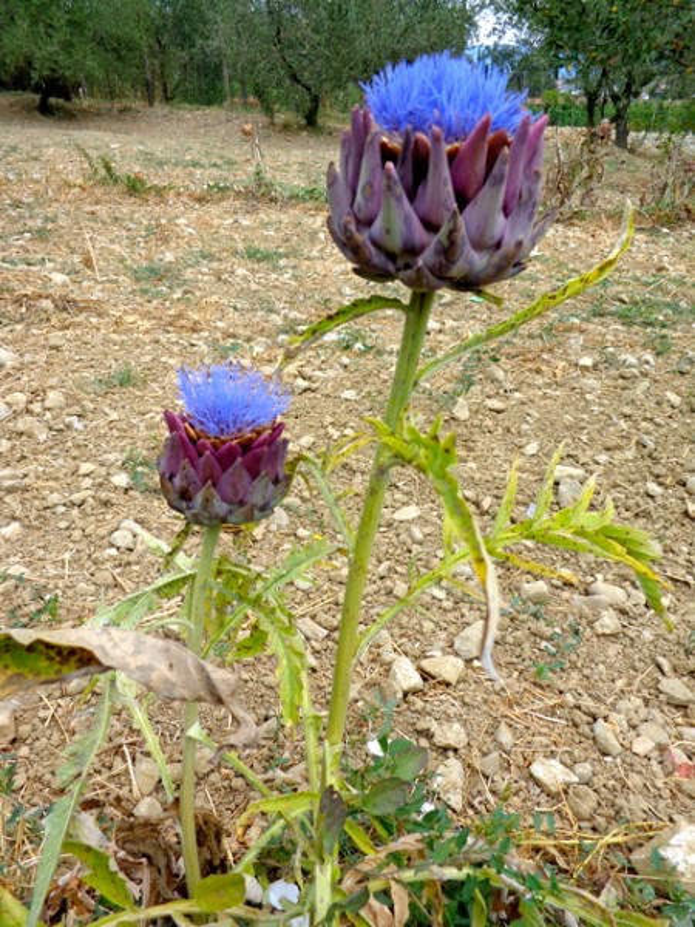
Relative to the camera, the serrated leaf at <539, 303> sits at a depth of 66.1 cm.
